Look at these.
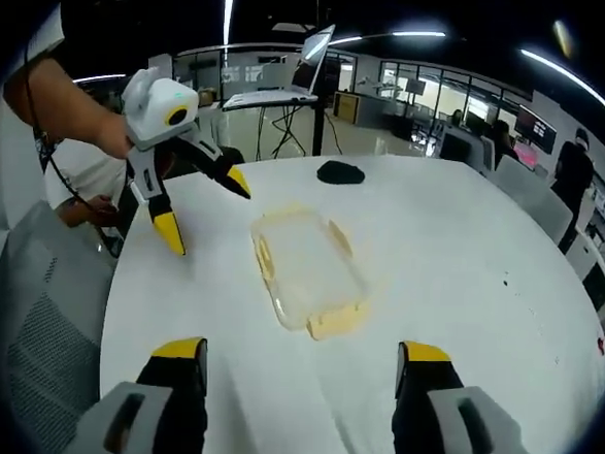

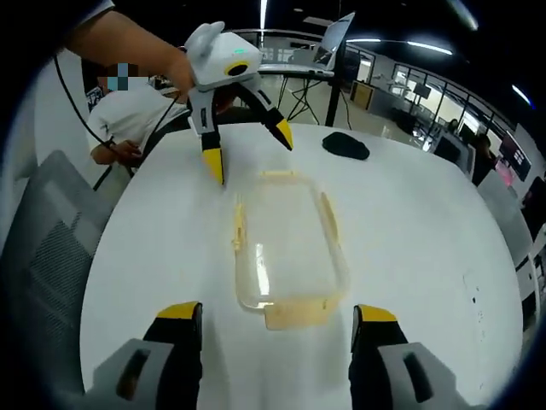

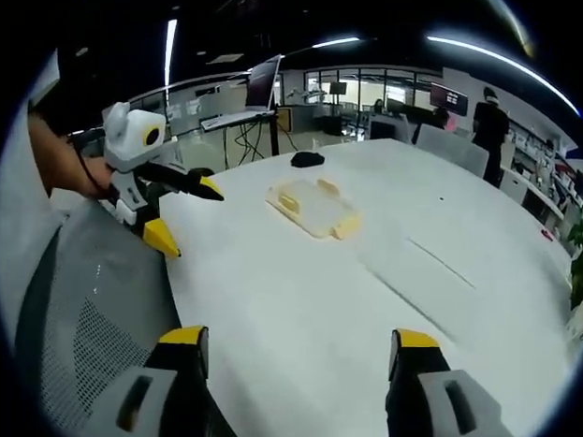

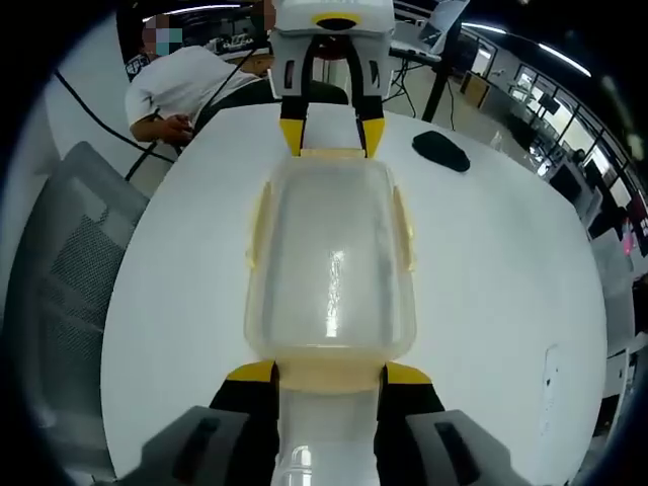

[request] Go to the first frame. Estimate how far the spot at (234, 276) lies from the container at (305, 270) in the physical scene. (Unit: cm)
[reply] 8.5
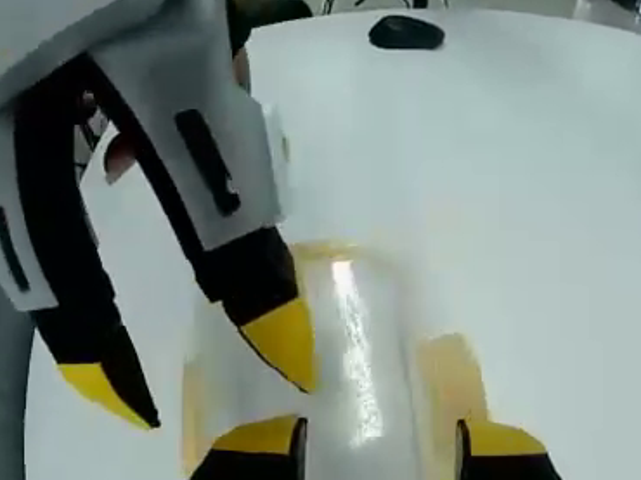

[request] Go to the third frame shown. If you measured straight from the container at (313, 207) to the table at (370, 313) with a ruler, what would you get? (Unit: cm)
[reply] 22.0
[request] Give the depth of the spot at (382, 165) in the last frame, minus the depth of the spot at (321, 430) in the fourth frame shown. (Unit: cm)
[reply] 18.0
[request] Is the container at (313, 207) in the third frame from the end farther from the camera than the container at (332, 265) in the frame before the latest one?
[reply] Yes.
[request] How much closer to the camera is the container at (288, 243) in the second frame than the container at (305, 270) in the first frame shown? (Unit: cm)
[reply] 6.2
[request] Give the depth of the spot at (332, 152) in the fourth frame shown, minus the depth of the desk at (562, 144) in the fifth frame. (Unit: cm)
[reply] -11.5
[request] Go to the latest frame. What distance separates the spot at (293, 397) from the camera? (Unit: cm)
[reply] 21.5
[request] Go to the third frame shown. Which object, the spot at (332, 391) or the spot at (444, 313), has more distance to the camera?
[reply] spot at (444, 313)
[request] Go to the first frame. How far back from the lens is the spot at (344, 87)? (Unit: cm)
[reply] 428.3
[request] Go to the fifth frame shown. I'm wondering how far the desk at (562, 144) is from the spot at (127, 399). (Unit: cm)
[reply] 39.3
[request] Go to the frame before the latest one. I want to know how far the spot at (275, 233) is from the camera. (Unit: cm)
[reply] 15.6
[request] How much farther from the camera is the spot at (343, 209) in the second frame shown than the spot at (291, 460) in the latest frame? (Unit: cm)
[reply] 15.4
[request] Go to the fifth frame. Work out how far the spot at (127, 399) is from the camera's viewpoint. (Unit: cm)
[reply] 11.0
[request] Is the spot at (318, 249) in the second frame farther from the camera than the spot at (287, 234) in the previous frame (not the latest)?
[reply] Yes.
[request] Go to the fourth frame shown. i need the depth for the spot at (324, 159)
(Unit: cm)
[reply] 18.3
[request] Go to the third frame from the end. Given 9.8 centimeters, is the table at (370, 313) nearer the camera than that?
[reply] No.
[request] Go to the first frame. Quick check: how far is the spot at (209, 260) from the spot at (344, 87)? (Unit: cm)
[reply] 534.4
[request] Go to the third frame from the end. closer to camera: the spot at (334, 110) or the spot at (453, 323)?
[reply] spot at (453, 323)
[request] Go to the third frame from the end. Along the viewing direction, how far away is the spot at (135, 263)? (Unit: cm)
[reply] 24.3
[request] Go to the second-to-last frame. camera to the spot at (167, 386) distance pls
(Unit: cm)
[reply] 13.2
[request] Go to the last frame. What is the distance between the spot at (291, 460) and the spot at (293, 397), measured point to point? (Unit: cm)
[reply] 14.4
